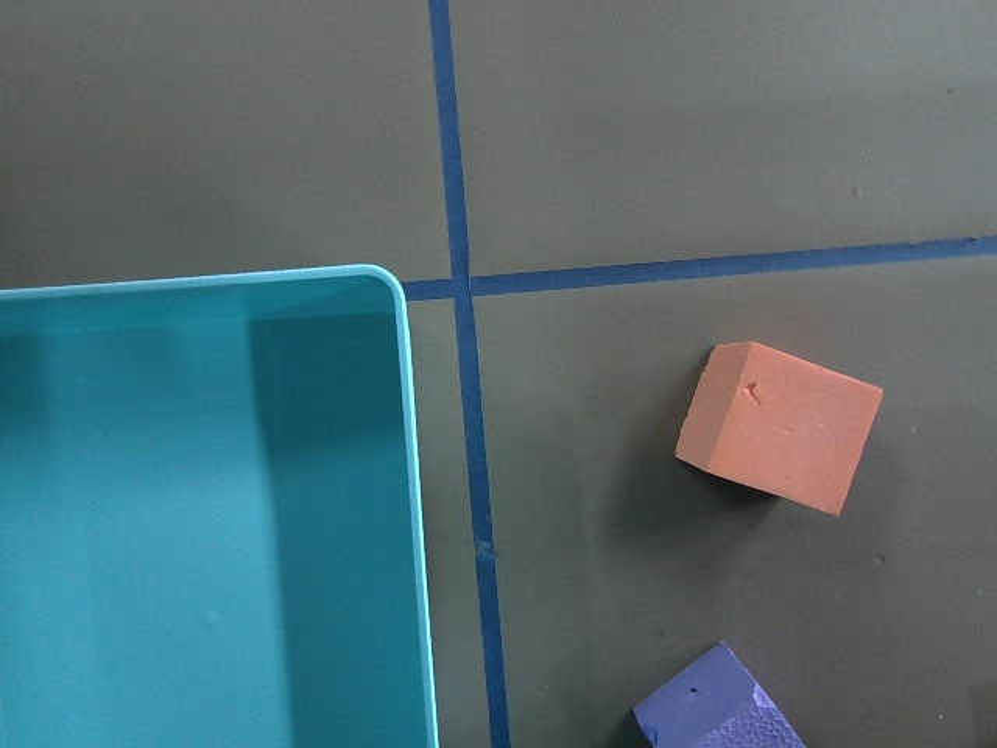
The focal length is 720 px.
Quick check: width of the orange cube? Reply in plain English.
I'd estimate 8.0 centimetres.
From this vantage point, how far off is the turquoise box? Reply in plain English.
Somewhere near 36.7 centimetres.
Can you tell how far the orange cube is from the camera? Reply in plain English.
The camera is 31.7 centimetres from the orange cube.
